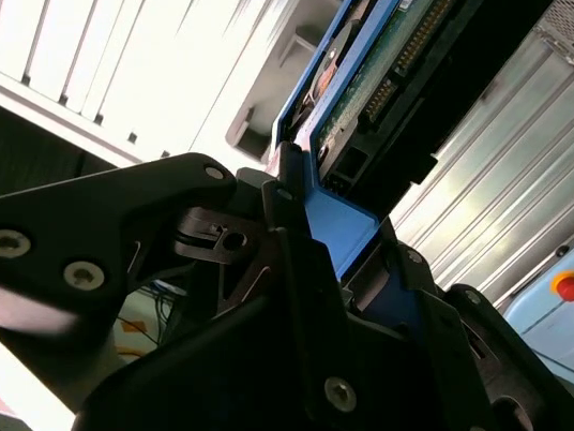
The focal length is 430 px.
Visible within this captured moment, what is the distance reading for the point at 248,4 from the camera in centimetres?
40.5

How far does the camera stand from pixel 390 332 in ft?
0.31

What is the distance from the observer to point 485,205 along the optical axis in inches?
19.79

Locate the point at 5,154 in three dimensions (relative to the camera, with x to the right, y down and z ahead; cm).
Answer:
(-90.7, -19.5, 137.5)

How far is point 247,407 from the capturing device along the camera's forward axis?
0.210ft

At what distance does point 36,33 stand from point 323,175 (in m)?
0.42

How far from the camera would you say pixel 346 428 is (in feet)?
0.20

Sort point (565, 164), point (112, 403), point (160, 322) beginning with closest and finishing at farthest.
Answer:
point (112, 403)
point (565, 164)
point (160, 322)

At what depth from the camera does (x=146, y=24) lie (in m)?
0.42

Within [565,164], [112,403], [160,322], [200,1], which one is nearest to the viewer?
[112,403]

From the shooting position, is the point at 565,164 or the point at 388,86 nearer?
the point at 388,86

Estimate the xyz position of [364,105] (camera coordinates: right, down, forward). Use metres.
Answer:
(0.023, -0.032, 0.125)

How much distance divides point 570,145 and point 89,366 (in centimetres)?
53.5

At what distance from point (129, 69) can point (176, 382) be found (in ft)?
1.44

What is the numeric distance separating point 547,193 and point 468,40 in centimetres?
46.4

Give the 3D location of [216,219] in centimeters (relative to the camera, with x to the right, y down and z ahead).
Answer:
(-1.7, 0.1, 10.6)

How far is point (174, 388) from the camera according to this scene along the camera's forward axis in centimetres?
6.2

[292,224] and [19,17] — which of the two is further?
[19,17]

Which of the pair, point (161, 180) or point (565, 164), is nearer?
point (161, 180)

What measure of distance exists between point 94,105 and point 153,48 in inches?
3.66

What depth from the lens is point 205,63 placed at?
0.43 m

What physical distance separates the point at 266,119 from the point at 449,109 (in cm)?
34.7

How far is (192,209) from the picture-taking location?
10.3 centimetres
